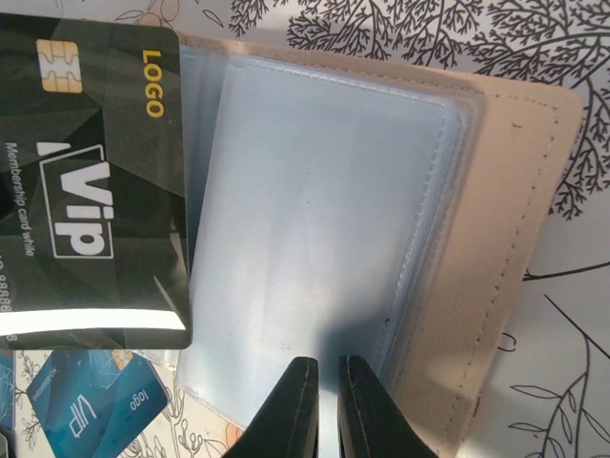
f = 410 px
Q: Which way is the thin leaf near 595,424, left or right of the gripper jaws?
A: Right for the thin leaf near 595,424.
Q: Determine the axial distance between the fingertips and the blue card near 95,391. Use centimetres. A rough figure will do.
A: Looks like 4 centimetres.
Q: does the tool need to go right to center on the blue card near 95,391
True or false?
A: False.
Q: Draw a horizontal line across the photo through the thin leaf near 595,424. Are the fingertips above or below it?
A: In the photo, the fingertips are above the thin leaf near 595,424.
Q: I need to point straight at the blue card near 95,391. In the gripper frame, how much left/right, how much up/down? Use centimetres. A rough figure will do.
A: It's 9 centimetres left and 5 centimetres down.
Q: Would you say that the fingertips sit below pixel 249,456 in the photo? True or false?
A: False.
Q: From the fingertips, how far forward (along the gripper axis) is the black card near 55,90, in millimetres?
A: 25 millimetres along the approach axis.
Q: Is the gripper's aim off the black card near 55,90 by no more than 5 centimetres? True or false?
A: False.
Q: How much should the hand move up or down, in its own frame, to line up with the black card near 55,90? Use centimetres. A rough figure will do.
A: Move the gripper 6 centimetres up.
